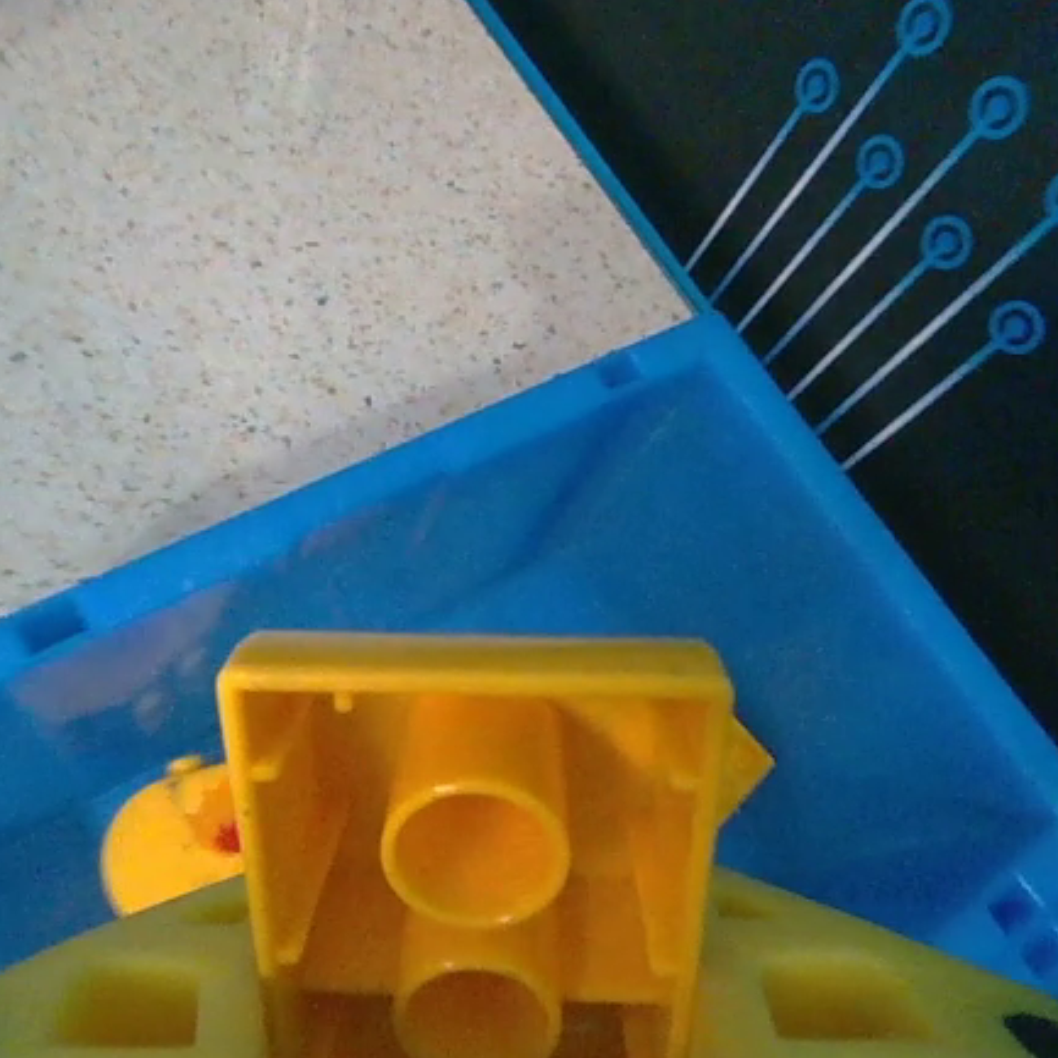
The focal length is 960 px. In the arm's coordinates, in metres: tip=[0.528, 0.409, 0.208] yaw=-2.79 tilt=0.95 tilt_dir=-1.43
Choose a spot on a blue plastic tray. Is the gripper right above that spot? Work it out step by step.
Blue plastic tray: at (416, 550)
Where the gripper would land: (482, 914)
Error right in the picture ≈ 0.017 m (as if seen from straight overhead; perspective puts the point's pixel left of the landing spot)
Error up in the picture ≈ 0.097 m
Picture right, in the arm's axes = (cos(yaw), sin(yaw)) = (cos(-2.79), sin(-2.79)) = (-0.939, -0.344)
Picture up, in the arm's axes = (-sin(yaw), cos(yaw)) = (0.344, -0.939)
Move = error right · picture right + error up · picture up = 0.017 · (-0.939, -0.344) + 0.097 · (0.344, -0.939) = (0.017, -0.097) m
Goal = tip + move = (0.528, 0.409) + (0.017, -0.097) = (0.545, 0.312) m
Length of the move = √(0.017² + (-0.097)²) = 0.098 m
Lined up (within 0.02 m)? 0.098 ≥ 0.02, so no
